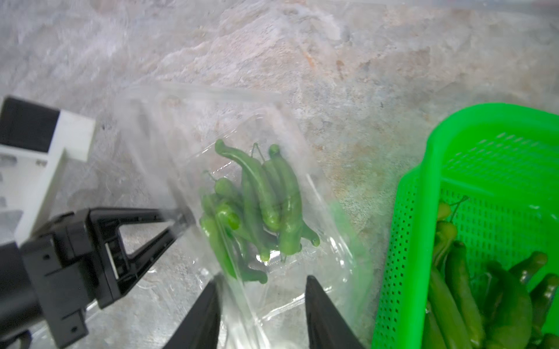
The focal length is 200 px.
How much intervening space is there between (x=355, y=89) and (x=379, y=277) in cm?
23.5

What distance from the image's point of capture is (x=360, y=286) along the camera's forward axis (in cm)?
23.6

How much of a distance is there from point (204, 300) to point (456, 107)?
379mm

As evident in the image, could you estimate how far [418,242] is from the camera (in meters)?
0.150

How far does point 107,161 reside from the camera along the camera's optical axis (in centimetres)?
26.5

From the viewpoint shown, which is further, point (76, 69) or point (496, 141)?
point (76, 69)

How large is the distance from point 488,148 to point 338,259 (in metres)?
0.188

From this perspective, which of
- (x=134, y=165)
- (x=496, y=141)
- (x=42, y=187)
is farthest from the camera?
(x=134, y=165)

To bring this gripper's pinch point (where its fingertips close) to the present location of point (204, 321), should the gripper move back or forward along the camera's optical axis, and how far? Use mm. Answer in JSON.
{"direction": "back", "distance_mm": 31}

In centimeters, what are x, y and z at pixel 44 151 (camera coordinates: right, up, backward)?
(-15.2, 1.5, -13.2)

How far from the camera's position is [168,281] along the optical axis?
23.7 centimetres

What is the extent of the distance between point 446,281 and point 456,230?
54mm

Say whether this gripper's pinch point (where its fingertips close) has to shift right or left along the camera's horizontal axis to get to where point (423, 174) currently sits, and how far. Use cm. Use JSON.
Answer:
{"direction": "right", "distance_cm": 12.7}

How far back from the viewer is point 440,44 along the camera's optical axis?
0.295 metres

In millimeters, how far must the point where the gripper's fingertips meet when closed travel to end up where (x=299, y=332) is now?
182

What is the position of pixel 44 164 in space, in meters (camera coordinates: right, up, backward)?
(-0.152, 0.007, -0.133)

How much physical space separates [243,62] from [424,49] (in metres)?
0.273

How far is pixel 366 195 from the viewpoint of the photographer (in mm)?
256

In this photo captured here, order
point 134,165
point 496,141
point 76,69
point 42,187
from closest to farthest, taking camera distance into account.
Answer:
1. point 42,187
2. point 496,141
3. point 134,165
4. point 76,69

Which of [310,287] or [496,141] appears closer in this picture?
[310,287]

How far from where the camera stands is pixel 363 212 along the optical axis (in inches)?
9.91

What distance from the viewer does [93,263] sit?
143mm

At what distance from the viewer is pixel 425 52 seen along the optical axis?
0.961 ft

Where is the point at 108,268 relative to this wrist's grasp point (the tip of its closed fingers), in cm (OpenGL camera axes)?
(-12.2, -1.6, -5.3)

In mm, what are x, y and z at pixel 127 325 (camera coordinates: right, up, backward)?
(-165, -165, -229)

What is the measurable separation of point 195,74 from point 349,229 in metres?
0.295

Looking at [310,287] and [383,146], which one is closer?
[310,287]
